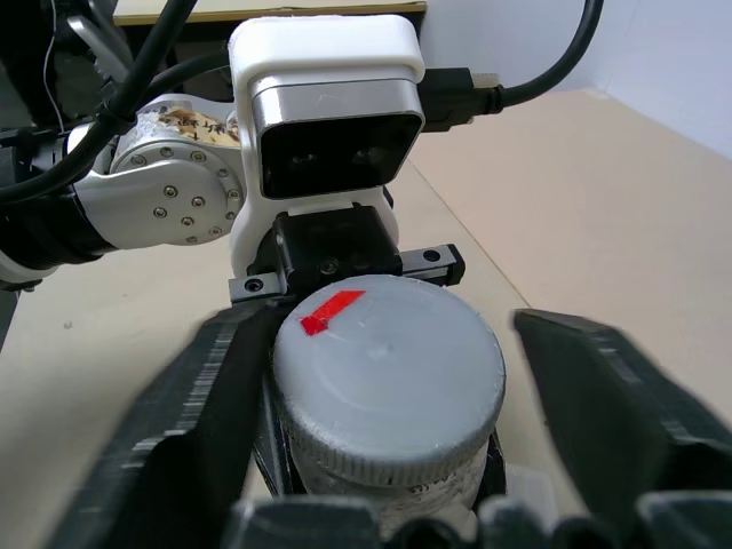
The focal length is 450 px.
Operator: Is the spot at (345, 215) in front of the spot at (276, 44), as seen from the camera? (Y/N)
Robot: N
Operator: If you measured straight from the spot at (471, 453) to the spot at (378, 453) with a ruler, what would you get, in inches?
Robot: 0.7
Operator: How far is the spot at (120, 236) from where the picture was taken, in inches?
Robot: 7.6
